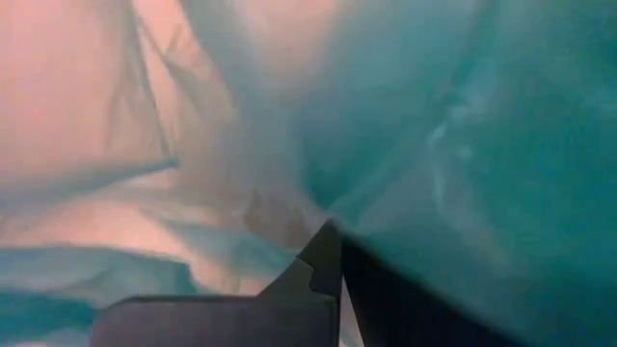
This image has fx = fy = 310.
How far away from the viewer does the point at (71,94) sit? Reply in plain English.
The estimated depth of the point at (71,94) from the camera is 16.1 cm.
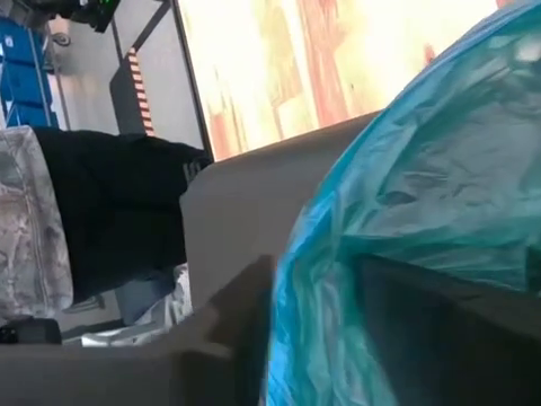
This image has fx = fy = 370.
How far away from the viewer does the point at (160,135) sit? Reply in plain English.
The estimated depth of the point at (160,135) from the camera is 232.4 cm.
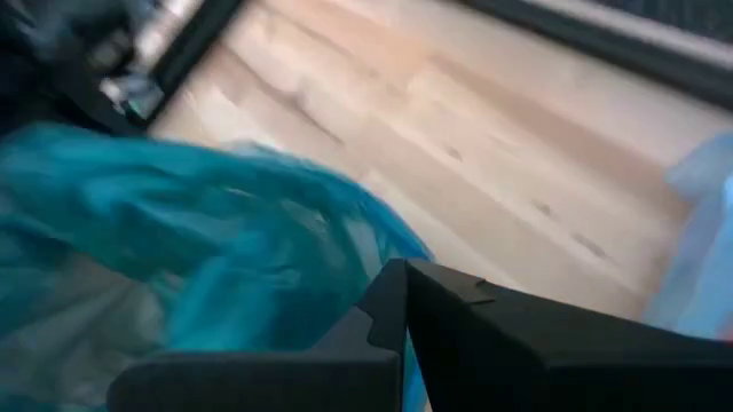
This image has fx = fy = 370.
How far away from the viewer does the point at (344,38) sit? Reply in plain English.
The estimated depth of the point at (344,38) from the camera is 43.3 cm.
